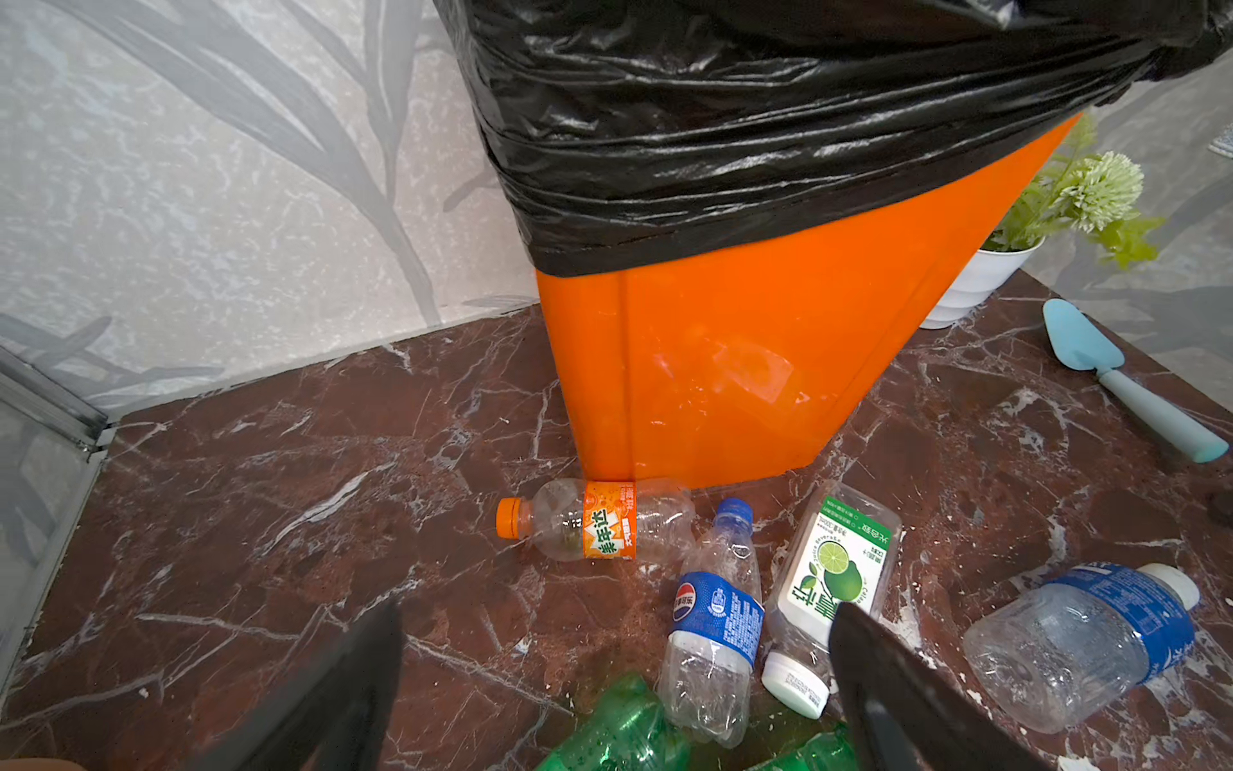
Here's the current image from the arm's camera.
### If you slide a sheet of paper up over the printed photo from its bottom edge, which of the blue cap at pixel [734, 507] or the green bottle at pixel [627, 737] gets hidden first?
the green bottle

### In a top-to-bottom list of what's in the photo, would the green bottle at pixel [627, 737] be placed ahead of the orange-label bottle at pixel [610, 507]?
no

